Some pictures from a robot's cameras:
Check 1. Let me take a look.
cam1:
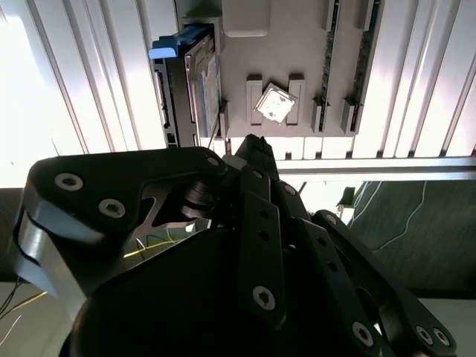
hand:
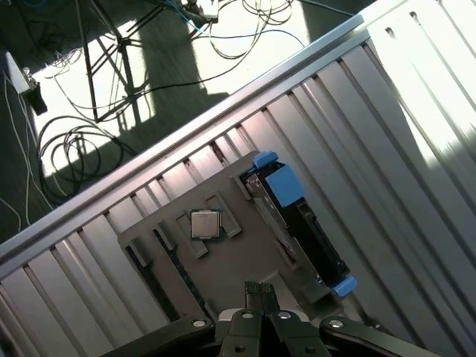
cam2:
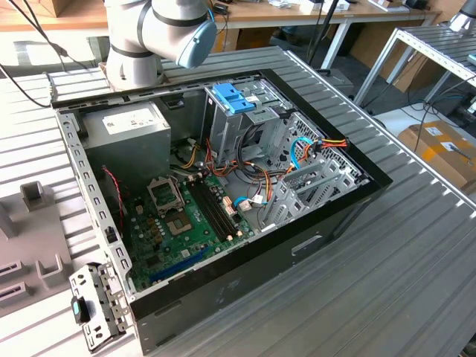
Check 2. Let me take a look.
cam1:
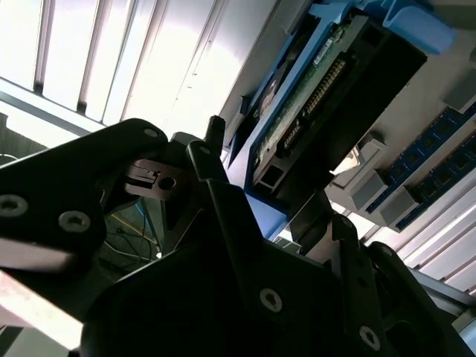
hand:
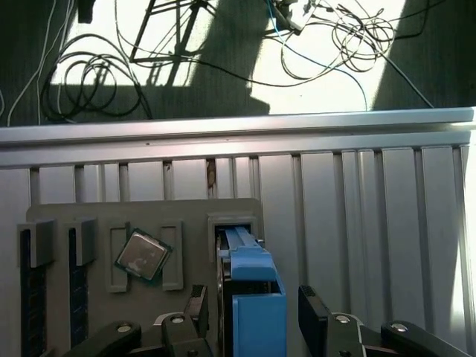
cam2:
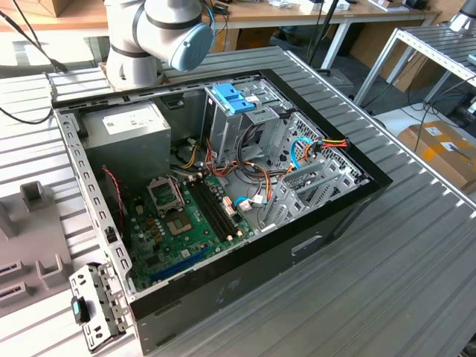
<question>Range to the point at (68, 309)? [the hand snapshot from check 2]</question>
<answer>22.9 cm</answer>
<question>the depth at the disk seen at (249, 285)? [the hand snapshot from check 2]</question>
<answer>11.6 cm</answer>
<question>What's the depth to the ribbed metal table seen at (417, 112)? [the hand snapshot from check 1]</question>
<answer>38.5 cm</answer>
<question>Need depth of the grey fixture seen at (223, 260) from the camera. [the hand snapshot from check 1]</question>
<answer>36.1 cm</answer>
